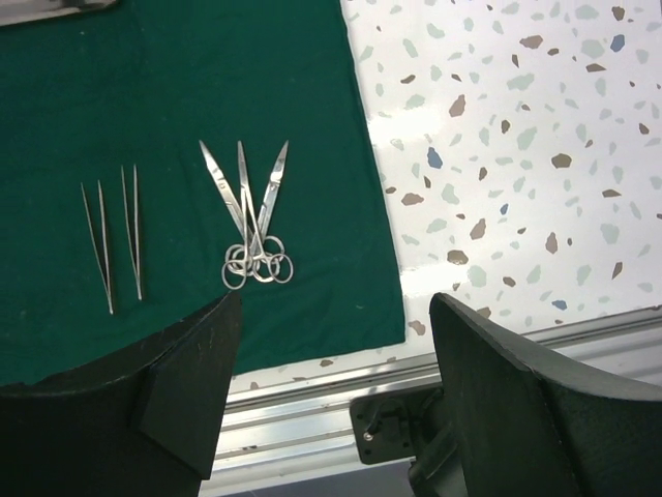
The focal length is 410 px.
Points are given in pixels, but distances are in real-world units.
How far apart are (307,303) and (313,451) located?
161mm

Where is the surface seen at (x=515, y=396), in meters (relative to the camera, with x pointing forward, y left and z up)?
(0.080, -0.035, -0.028)

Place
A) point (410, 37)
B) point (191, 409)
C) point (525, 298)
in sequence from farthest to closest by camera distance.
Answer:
point (525, 298) > point (410, 37) > point (191, 409)

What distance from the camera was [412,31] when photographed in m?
0.377

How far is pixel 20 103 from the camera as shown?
0.385m

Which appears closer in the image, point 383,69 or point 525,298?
point 383,69

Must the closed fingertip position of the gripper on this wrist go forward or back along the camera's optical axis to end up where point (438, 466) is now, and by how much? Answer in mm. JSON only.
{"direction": "forward", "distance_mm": 147}

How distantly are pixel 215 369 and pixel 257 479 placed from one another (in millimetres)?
378

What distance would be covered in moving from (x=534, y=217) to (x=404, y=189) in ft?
0.428

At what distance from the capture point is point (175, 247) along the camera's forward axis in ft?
1.316

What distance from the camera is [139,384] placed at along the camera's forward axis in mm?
75

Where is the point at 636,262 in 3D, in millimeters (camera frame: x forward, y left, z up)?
(401, -297, -8)

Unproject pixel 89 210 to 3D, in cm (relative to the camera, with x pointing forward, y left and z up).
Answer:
(39.7, 24.6, 4.3)

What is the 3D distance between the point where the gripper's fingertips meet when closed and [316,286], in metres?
0.256

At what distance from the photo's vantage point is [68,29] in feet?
1.237

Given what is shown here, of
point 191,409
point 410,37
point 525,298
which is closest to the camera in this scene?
point 191,409

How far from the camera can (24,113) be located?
386mm

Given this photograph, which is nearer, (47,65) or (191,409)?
(191,409)

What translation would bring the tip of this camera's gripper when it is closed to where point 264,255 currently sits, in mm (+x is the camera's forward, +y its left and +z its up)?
(246, 71, 18)

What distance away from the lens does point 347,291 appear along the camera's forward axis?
40.5 cm

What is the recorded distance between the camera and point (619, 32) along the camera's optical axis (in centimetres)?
37.5

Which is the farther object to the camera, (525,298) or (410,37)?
(525,298)

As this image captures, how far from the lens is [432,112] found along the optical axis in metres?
0.386

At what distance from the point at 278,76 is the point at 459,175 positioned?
7.75 inches

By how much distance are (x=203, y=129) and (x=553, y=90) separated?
336mm

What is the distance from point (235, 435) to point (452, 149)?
366 mm

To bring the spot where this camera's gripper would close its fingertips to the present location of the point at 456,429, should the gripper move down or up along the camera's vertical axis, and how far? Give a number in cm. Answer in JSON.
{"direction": "down", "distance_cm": 3.3}
